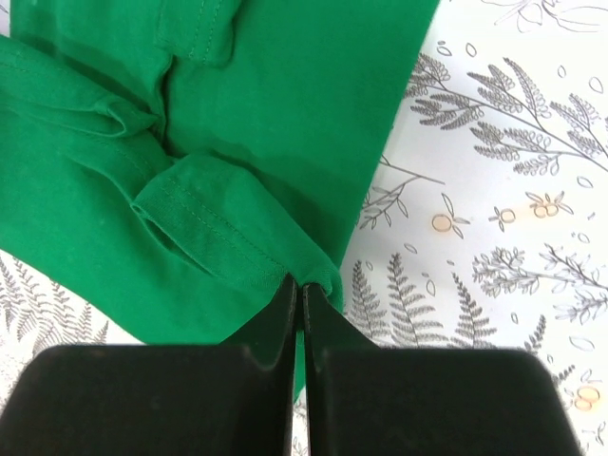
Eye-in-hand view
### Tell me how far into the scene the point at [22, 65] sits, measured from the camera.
179 mm

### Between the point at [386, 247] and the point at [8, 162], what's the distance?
224 mm

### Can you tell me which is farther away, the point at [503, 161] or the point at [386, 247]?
the point at [386, 247]

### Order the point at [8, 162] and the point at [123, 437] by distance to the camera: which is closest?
the point at [123, 437]

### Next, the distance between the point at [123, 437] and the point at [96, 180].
200 mm

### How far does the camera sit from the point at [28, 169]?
214 mm

